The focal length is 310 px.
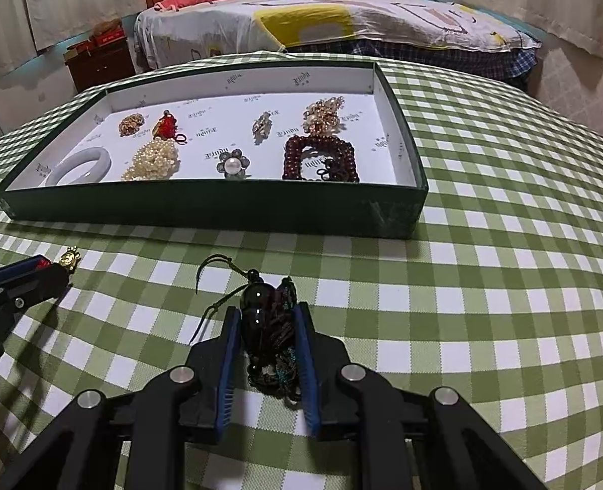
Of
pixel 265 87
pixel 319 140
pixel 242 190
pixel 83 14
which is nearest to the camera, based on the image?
pixel 242 190

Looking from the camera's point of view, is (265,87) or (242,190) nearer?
(242,190)

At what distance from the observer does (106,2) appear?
4.480 ft

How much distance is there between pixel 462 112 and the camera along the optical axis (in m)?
0.272

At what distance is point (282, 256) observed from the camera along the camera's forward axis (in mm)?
155

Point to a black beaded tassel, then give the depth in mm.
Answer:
(265, 327), 106 mm

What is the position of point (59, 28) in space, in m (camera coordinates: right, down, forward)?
(-1.672, -1.572, 1.254)

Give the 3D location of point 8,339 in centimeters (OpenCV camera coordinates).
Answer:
(-17.3, 6.0, 11.4)

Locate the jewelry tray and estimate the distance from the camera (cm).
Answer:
(204, 209), 15.5 cm

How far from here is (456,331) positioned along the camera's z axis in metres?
0.123

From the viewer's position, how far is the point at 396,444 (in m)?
0.052

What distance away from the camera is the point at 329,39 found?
0.532 meters

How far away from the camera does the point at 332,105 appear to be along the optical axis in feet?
0.747

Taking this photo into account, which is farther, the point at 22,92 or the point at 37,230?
the point at 22,92

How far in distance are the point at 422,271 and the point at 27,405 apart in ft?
0.701

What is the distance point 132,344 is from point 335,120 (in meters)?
0.215

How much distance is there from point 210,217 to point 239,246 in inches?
0.89

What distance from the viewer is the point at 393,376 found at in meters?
0.112

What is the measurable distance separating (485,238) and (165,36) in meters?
1.401
